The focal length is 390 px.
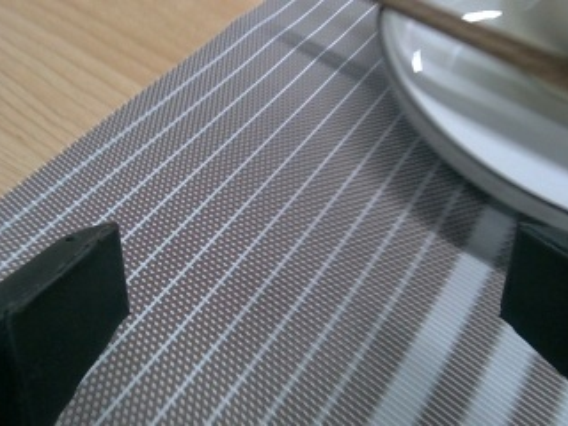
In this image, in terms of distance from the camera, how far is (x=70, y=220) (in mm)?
142

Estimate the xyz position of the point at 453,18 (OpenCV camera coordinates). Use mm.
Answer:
(69, -79, 157)

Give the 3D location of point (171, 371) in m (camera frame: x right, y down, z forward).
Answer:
(-0.035, 0.049, 0.118)

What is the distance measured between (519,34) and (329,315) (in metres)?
0.14

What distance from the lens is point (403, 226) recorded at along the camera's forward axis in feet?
0.48

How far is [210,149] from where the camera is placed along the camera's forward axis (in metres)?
0.16

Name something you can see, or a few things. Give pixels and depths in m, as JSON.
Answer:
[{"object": "placemat", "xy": [258, 267], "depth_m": 0.137}]

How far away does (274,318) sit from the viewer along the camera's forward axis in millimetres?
128

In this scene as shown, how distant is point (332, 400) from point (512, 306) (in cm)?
6.0

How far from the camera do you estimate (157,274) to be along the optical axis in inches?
5.27

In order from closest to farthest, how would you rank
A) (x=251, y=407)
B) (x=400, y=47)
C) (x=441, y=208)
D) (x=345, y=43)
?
(x=251, y=407) < (x=441, y=208) < (x=400, y=47) < (x=345, y=43)

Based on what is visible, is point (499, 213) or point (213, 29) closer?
point (499, 213)

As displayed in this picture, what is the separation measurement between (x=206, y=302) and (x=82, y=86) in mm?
122

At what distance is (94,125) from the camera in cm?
16.6

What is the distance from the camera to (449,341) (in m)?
0.13

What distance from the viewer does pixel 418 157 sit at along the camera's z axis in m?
0.17

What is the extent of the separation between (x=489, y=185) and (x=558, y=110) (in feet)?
0.26

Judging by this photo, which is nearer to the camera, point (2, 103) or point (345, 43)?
point (2, 103)
